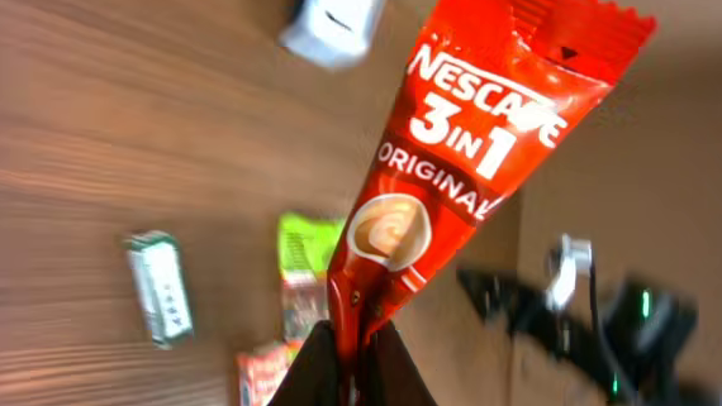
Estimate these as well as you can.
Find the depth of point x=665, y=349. roughly 0.395 metres
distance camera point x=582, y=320 roughly 0.448 metres
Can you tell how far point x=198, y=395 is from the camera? roughly 0.406 metres
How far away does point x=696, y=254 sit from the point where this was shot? roughly 0.840 metres
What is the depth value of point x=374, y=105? roughly 0.612 metres
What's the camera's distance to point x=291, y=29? roughly 0.469 metres
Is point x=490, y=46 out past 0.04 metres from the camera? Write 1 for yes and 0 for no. 1
